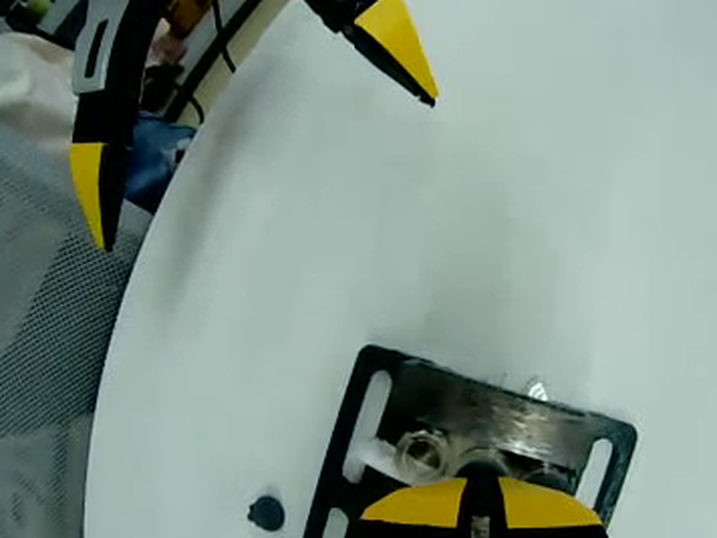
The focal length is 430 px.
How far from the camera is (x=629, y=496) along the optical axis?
150 millimetres

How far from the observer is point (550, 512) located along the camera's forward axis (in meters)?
0.078

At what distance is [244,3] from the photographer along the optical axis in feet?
4.414

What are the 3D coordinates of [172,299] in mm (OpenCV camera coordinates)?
(-121, 18, 257)

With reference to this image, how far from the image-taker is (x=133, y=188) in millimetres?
332

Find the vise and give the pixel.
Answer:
(375, 408)

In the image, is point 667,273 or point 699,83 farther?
point 699,83

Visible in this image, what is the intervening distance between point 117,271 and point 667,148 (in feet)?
1.245

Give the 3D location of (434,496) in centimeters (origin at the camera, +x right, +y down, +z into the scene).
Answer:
(1.6, 5.6, 9.3)

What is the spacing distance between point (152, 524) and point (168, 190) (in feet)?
0.739

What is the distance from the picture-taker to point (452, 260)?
0.209 m

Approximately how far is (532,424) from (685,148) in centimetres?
18.6

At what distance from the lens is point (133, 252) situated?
293mm

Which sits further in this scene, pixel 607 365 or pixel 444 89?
pixel 444 89

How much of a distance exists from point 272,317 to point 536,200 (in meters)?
0.154

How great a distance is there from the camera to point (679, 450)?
0.148 meters

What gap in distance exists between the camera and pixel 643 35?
21.5 cm
